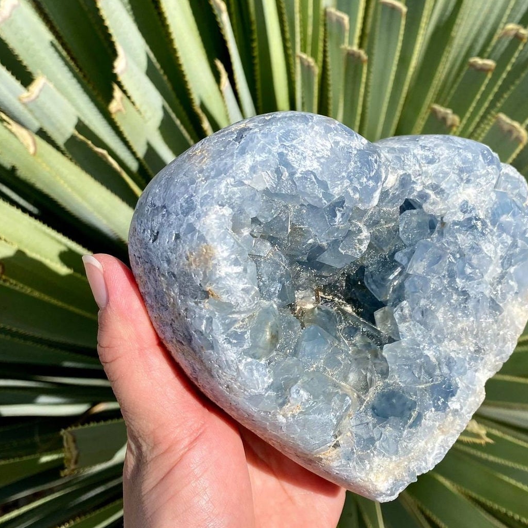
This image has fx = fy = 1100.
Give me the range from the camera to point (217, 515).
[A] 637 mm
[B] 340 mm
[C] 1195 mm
[B] 340 mm
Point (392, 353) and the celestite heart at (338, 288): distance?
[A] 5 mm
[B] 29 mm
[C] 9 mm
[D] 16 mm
[B] 29 mm
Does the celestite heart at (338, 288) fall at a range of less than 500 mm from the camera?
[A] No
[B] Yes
[B] Yes
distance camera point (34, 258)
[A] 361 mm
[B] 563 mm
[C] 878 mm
[A] 361 mm
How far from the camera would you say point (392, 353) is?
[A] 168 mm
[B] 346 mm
[B] 346 mm
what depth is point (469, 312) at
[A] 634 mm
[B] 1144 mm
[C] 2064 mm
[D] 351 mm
[D] 351 mm
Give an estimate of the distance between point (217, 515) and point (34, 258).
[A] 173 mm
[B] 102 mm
[B] 102 mm
